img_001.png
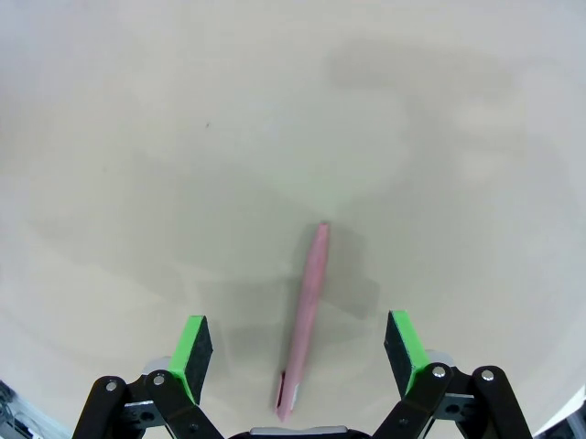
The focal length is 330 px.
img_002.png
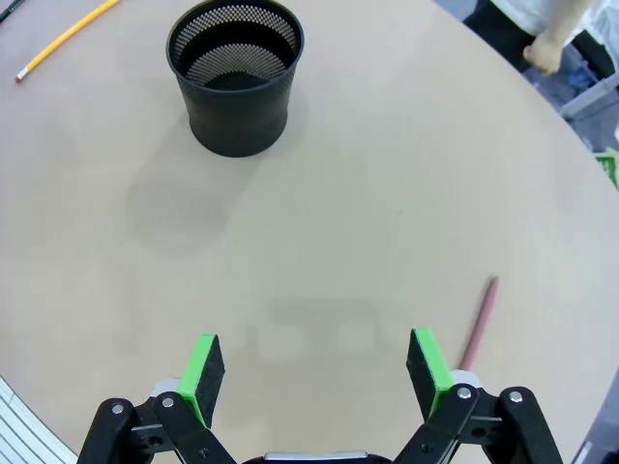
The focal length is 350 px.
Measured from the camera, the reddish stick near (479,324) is 282 millimeters away.
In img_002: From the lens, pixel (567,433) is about 288 millimeters away.
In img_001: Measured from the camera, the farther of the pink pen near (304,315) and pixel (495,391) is the pink pen near (304,315).
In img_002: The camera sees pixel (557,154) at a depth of 330 millimeters.
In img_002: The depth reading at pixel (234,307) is 257 millimeters.
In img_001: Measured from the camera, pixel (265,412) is 202 millimeters away.
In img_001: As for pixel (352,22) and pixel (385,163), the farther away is pixel (385,163).
